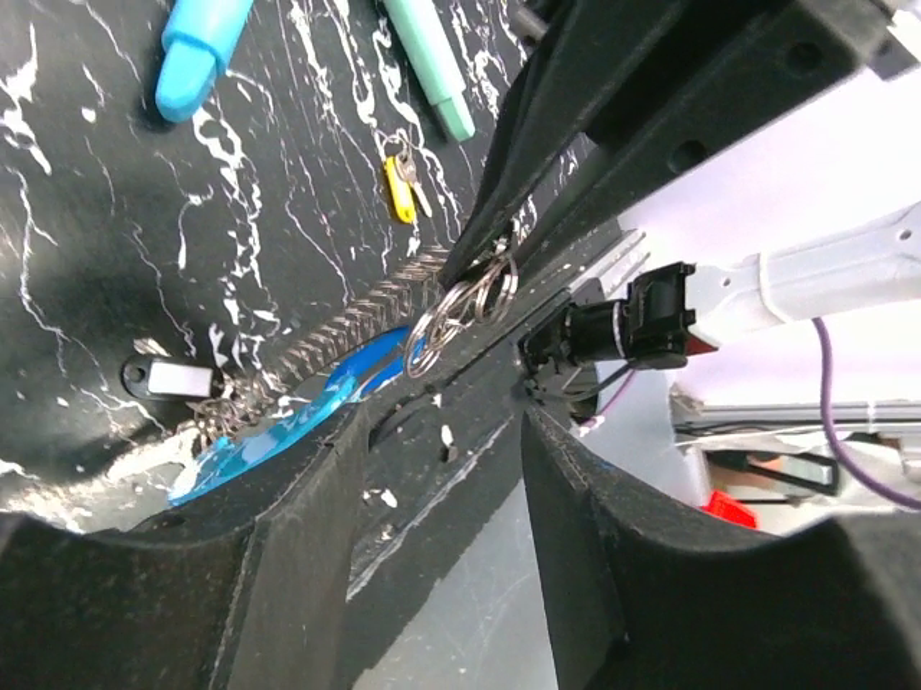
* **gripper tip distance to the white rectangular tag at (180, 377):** 7.2 in
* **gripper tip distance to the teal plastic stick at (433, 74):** 14.4 in
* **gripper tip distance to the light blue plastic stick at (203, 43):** 9.6 in
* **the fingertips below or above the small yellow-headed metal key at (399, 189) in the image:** below
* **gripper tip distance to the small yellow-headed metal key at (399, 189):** 11.8 in
